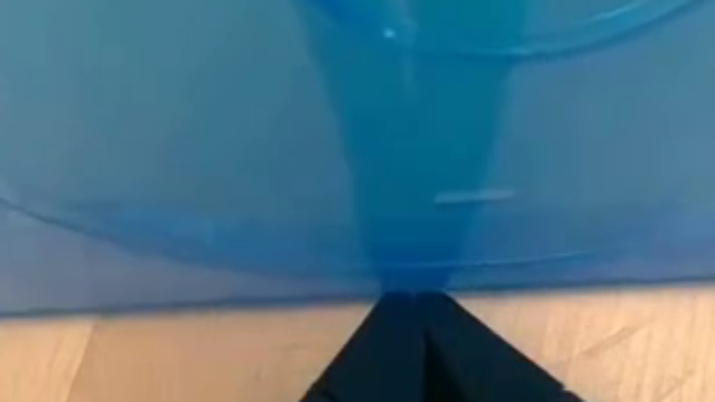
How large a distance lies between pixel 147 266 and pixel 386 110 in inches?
1.72

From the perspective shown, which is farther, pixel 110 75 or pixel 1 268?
pixel 1 268

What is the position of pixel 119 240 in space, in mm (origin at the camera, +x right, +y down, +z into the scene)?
(-28, 5, 89)

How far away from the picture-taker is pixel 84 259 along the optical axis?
0.304 feet

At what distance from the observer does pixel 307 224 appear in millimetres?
86

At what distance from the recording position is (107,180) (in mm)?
77

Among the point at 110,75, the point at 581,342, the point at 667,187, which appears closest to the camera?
the point at 110,75

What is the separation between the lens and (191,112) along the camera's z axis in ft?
0.22

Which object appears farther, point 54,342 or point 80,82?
point 54,342

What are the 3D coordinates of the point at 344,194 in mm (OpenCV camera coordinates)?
(-1, -1, 80)

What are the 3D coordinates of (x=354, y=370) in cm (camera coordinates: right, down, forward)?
(0.0, 1.8, 8.0)

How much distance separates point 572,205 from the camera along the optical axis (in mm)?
84

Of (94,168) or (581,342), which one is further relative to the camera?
(581,342)

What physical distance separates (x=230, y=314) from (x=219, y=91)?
50mm

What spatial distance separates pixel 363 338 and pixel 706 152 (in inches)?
1.67

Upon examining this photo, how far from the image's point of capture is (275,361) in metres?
0.10

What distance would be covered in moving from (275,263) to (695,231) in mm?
51

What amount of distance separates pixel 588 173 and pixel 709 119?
1.3cm

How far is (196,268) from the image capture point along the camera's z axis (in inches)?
3.79

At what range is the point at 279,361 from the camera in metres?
0.10

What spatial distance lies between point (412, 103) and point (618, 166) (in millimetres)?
25

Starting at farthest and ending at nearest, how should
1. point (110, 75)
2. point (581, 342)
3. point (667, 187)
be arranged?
point (581, 342), point (667, 187), point (110, 75)

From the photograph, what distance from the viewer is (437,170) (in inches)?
3.04
